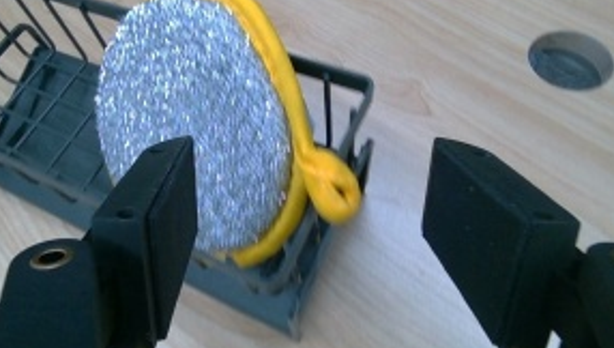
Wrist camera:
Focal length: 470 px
In camera coordinates, the spot at pixel (63, 44) has a depth of 35.1 centimeters.
The estimated distance from the spot at pixel (245, 168) to the spot at pixel (524, 243) is 11.5 centimeters.
The range from the camera to the spot at pixel (413, 334) is 23.7 centimeters.
The 3D distance between the spot at pixel (5, 245) and the spot at pixel (413, 334) comes to 24.2 centimeters.
The z-distance from the camera to the spot at pixel (524, 243) is 7.4 centimeters.
The camera sees the spot at pixel (194, 93) at a depth of 17.8 centimeters.
